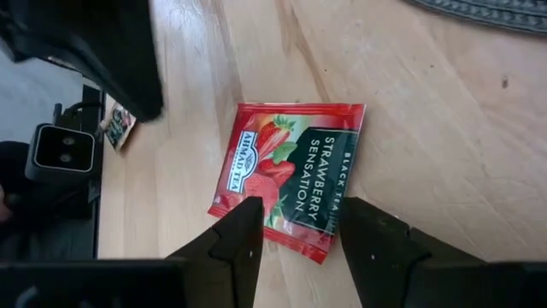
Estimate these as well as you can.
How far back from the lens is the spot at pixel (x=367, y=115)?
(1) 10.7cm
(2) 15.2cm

(1)

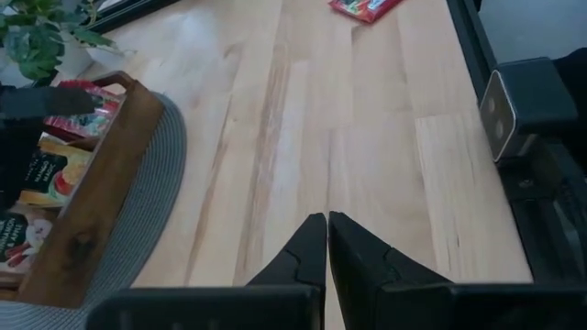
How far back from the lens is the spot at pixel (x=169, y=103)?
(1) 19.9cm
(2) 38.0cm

(2)

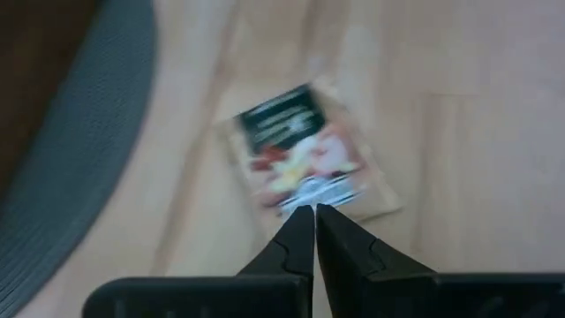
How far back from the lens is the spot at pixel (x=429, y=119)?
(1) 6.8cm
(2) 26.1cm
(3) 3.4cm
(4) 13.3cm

(4)

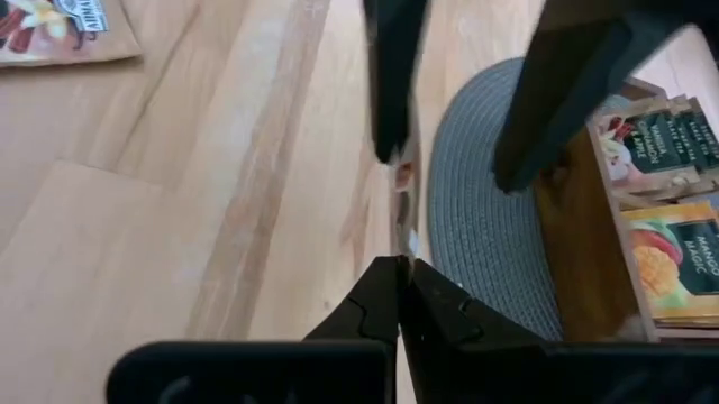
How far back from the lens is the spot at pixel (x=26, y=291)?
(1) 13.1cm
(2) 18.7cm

(1)

